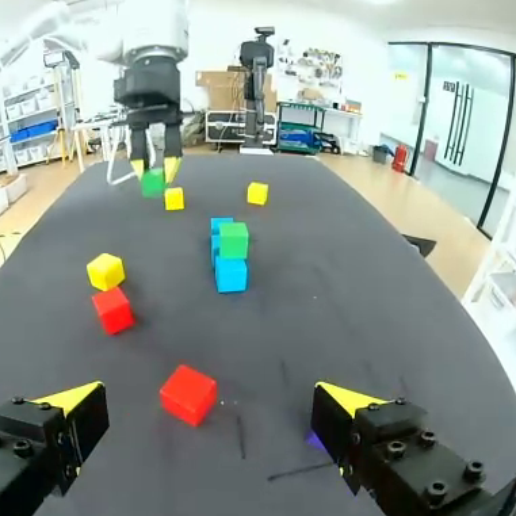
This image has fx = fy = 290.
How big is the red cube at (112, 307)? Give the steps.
True span ~ 4.1 cm
Opposite edges: (106, 291), (122, 330)
Span in the image = sqrt((122 - 106)**2 + (330 - 291)**2) = 42 px
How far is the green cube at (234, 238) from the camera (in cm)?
32.2
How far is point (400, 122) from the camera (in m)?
3.593
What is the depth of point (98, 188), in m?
0.568
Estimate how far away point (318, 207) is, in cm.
50.0
